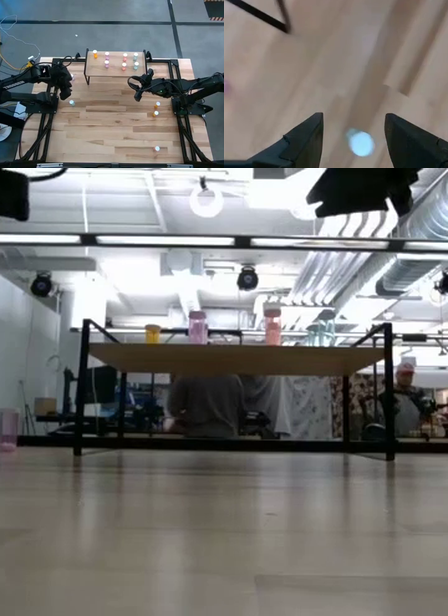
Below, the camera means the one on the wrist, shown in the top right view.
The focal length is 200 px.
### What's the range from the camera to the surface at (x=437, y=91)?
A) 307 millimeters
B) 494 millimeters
A) 307 millimeters

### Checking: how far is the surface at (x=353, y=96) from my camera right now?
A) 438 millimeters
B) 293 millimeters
B) 293 millimeters

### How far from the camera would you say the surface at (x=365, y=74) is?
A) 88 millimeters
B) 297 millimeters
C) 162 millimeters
B) 297 millimeters

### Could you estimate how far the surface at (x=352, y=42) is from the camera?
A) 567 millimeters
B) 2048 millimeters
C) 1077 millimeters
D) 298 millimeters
D) 298 millimeters

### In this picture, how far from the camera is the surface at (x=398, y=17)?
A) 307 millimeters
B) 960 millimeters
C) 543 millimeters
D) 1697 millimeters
A) 307 millimeters

